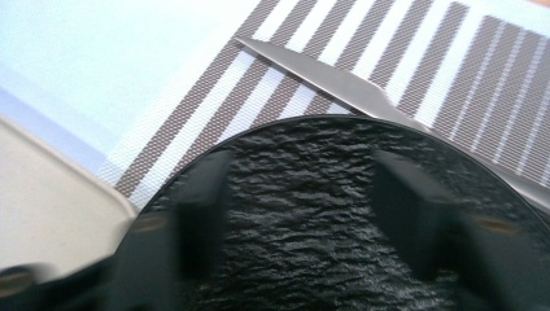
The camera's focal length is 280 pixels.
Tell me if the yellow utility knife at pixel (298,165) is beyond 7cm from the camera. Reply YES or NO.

I don't see the yellow utility knife anywhere in the frame.

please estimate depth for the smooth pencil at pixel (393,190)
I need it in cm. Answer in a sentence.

This photo doesn't show any smooth pencil.

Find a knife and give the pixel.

(324,80)

